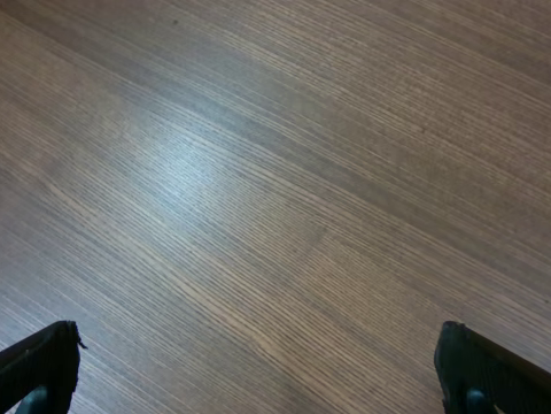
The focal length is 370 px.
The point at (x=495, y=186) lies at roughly 27.5 centimetres from the camera.
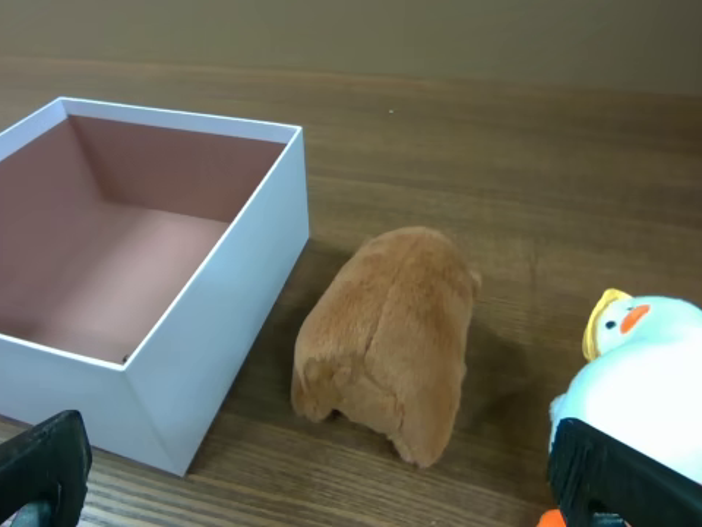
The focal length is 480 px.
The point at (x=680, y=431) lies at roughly 17.2 centimetres from the camera.
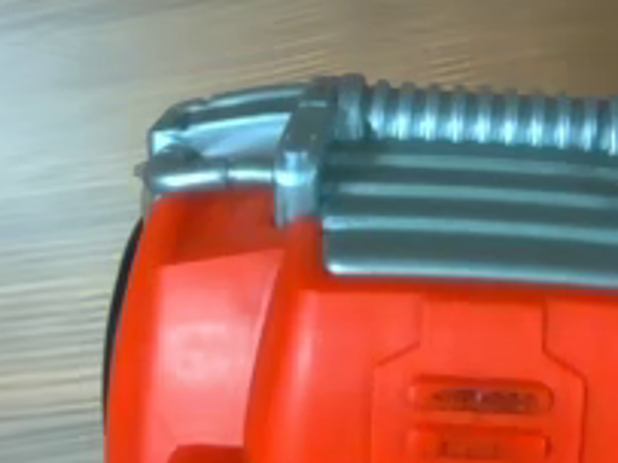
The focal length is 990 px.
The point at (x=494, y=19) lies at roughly 24.2 centimetres from the camera.
